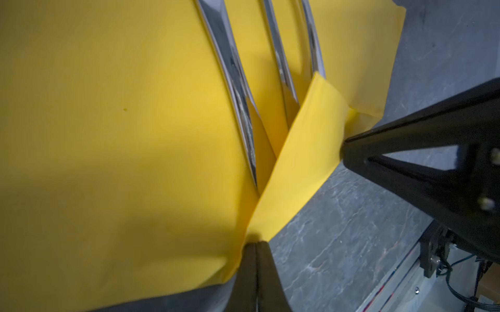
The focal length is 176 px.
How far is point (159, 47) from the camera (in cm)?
6.6
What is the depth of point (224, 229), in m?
0.088
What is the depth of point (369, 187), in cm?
15.6
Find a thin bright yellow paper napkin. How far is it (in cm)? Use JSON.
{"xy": [122, 135], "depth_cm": 6.4}
